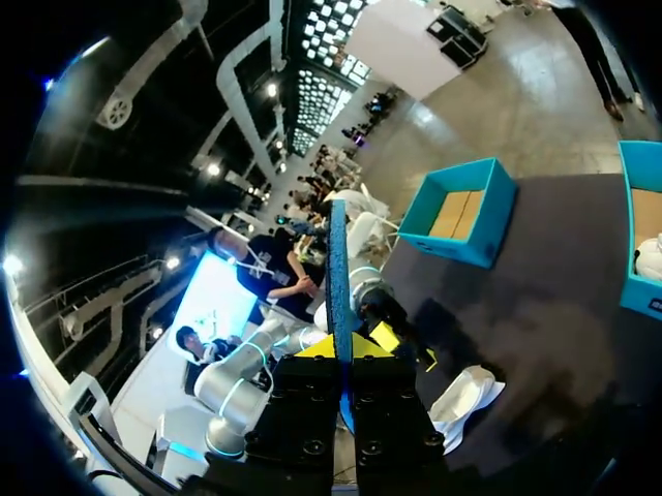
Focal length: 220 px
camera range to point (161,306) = 14.3 feet
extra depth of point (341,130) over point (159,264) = 5.9 feet
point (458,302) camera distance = 1.9 feet
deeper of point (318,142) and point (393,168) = point (318,142)
